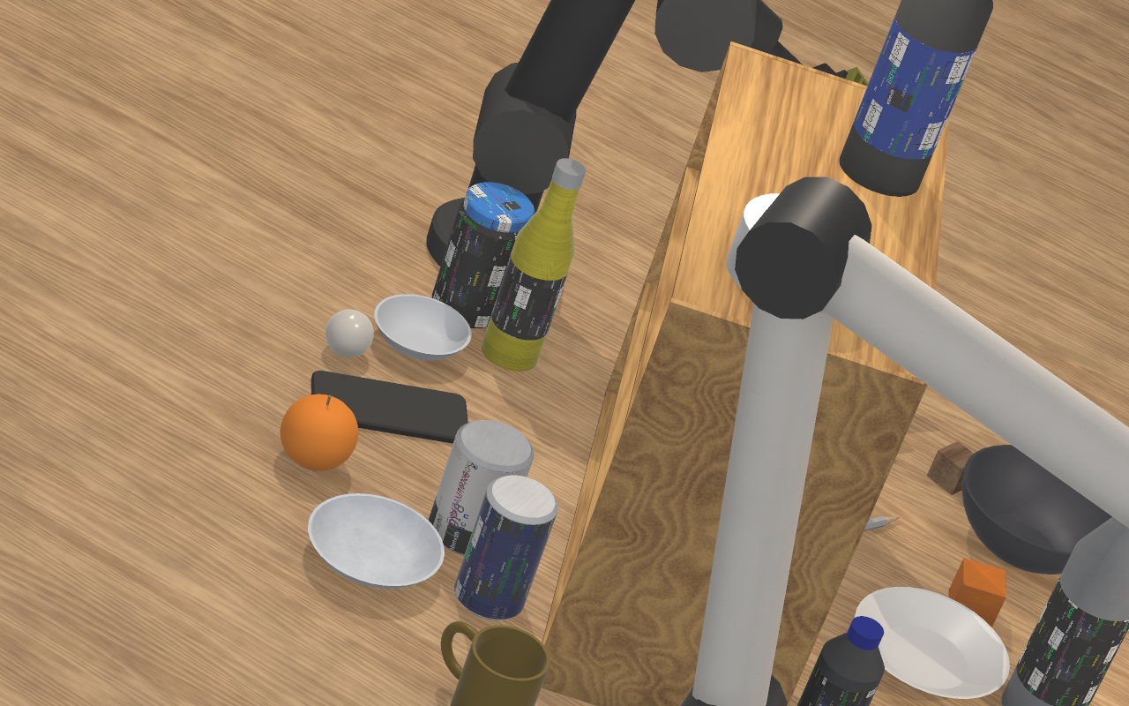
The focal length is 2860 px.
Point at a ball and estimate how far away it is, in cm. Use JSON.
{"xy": [349, 333], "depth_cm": 281.1}
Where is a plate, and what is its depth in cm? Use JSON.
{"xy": [937, 642], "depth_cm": 272.8}
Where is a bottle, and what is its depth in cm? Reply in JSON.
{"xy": [535, 275], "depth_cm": 283.9}
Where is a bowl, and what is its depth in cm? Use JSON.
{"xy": [376, 540], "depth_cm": 261.7}
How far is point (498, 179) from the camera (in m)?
2.94
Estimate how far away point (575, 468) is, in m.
2.80
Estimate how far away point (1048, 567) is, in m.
2.82
